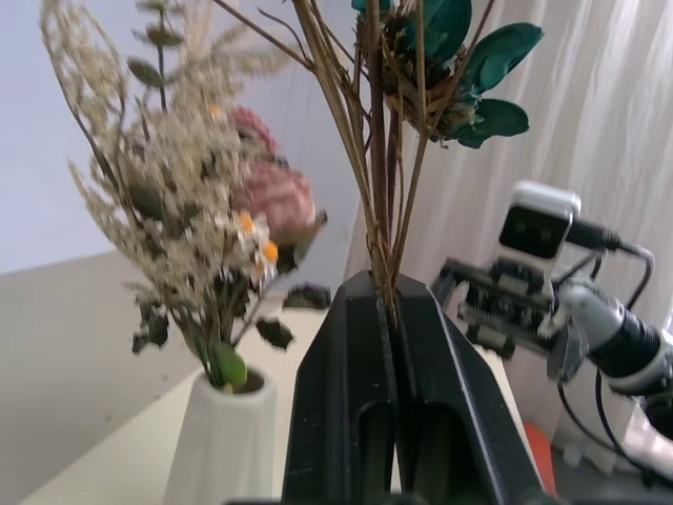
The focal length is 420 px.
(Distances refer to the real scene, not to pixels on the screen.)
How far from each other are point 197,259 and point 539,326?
22.6cm

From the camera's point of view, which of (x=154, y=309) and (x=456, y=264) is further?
(x=456, y=264)

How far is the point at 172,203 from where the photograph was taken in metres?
0.180

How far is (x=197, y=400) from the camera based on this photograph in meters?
0.215

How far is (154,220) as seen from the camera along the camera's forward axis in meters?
0.185

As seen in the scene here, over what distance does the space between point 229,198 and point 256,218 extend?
0.046ft

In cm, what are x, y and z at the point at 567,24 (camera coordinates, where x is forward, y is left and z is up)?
(120.6, -68.0, 67.7)

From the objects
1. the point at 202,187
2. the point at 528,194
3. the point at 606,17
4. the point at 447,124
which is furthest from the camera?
the point at 606,17

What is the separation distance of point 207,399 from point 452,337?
176mm

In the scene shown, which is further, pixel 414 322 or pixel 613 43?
pixel 613 43

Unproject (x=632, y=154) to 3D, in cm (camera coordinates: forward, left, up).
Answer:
(125.0, -90.4, 30.5)

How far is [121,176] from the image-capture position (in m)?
0.183

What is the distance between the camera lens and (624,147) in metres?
1.252

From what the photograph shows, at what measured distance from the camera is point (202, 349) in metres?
0.213

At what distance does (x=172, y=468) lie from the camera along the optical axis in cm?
22.2

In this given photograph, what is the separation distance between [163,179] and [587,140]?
55.70 inches

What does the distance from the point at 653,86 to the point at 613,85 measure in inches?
4.16

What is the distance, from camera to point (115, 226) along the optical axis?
0.646 ft

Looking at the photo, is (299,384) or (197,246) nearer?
(299,384)

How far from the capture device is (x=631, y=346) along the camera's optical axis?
334 millimetres

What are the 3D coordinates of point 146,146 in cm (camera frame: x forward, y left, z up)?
(17.7, 8.2, 4.6)

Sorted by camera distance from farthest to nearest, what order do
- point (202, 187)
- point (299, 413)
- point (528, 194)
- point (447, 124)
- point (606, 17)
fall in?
point (606, 17), point (528, 194), point (202, 187), point (447, 124), point (299, 413)

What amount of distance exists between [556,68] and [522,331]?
4.113 feet
